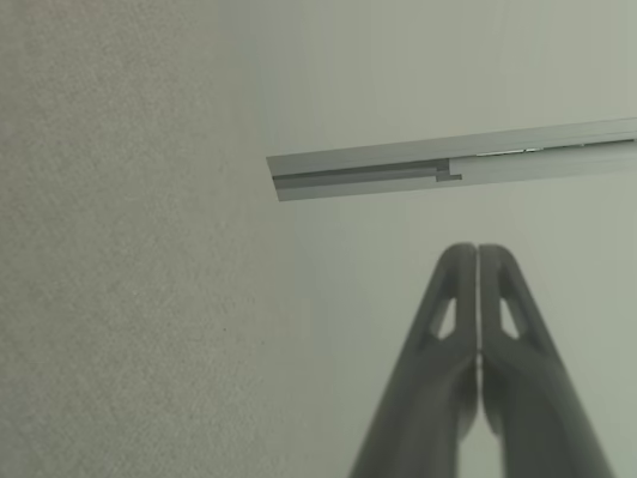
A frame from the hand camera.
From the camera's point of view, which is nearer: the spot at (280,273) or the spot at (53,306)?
The spot at (53,306)

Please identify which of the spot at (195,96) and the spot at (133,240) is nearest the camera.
The spot at (133,240)

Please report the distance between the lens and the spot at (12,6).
Approximately 8.6 inches

